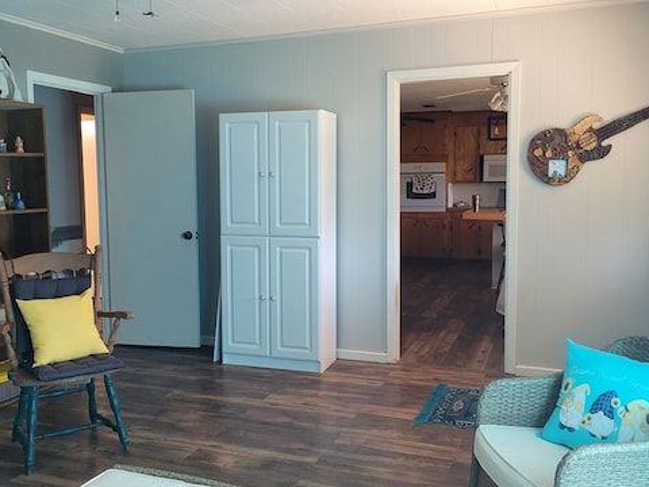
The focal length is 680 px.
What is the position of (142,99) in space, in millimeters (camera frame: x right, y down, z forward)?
(-1386, -1097, 5111)

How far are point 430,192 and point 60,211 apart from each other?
6.07 metres

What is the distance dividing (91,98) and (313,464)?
4460mm

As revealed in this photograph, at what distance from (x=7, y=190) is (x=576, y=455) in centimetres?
381

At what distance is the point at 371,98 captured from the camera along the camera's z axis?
15.6 feet

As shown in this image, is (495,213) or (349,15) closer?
(349,15)

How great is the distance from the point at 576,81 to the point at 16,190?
3.67 meters

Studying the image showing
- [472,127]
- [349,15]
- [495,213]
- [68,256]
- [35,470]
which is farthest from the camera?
[472,127]

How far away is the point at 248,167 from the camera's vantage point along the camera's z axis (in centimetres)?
467

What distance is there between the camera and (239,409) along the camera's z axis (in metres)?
3.93

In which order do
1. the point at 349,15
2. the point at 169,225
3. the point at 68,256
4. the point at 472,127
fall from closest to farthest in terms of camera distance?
the point at 68,256 → the point at 349,15 → the point at 169,225 → the point at 472,127

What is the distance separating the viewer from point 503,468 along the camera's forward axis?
2106 mm

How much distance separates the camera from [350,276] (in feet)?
16.1

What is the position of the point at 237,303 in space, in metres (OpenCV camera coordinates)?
(-0.62, 0.43, 4.80)

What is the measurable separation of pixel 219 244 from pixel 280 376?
1218 millimetres

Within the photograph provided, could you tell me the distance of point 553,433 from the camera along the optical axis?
2.24 metres

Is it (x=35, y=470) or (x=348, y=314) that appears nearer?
(x=35, y=470)

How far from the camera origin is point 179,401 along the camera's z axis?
4071 mm

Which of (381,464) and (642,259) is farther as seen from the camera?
(642,259)

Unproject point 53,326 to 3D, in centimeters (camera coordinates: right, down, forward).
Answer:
(-133, 41, 329)

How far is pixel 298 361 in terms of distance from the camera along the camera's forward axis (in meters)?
4.71

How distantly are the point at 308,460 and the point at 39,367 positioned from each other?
1.35 m

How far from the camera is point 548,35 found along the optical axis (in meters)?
4.29
